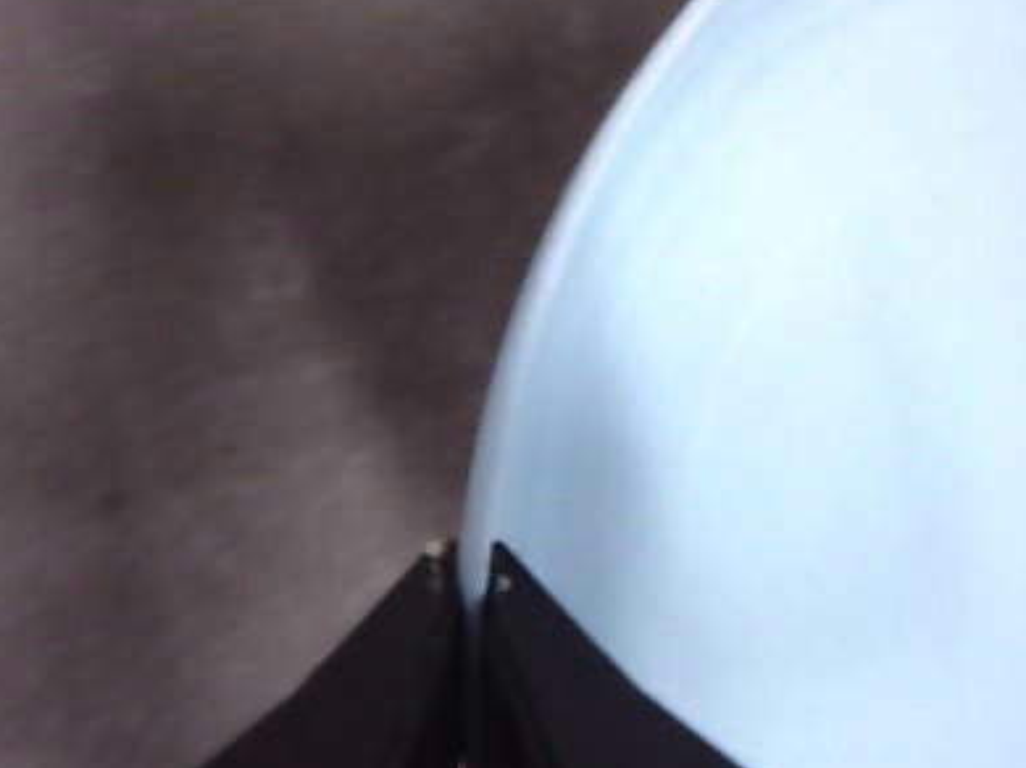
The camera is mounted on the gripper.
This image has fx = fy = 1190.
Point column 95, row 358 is 0.0 centimetres above the floor.
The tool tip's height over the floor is 15.9 centimetres.
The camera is 29.3 centimetres above the floor.
